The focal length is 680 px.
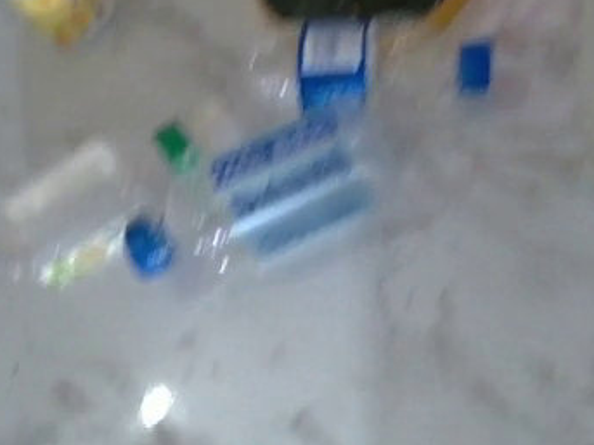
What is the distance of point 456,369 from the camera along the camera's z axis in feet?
1.172

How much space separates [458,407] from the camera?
34.9 centimetres

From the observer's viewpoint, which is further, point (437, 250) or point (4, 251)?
point (4, 251)

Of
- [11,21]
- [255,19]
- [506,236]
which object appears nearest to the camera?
[506,236]

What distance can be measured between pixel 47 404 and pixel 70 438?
0.092 feet

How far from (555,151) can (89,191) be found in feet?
0.898

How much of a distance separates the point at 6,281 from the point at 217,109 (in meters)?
0.186

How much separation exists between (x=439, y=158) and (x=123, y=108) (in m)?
0.232

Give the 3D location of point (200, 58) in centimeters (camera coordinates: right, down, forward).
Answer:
(-7.2, -12.1, 50.1)

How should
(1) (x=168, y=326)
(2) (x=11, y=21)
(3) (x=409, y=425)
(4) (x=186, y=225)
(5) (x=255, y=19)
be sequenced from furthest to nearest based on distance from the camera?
(2) (x=11, y=21), (5) (x=255, y=19), (4) (x=186, y=225), (1) (x=168, y=326), (3) (x=409, y=425)

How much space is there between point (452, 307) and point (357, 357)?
0.058 meters

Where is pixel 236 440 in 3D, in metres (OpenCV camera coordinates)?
(-0.033, 0.119, 0.368)

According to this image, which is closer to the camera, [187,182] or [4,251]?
[187,182]

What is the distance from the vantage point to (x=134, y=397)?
394 mm

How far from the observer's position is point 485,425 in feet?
1.121

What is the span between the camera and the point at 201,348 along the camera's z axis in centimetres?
39.7

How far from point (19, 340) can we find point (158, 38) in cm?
24.5

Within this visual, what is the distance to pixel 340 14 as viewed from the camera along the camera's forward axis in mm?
458

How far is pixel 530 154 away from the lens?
0.402 m

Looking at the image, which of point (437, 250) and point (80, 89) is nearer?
point (437, 250)

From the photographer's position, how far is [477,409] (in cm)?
34.6

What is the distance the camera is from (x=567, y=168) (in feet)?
1.287

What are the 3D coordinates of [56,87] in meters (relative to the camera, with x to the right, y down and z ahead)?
(-0.188, -0.105, 0.524)
